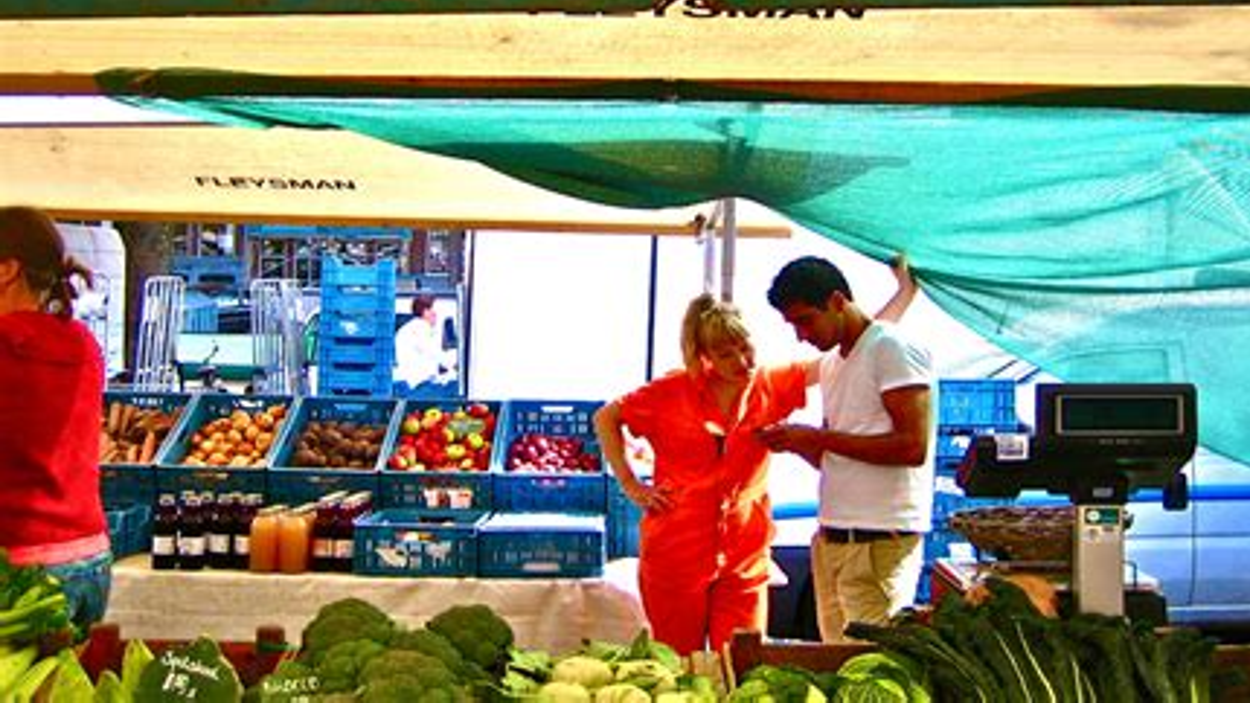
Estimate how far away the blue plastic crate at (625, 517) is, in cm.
602.0
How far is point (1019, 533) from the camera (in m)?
2.96
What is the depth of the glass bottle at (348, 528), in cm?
573.4
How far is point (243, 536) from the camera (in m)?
5.83
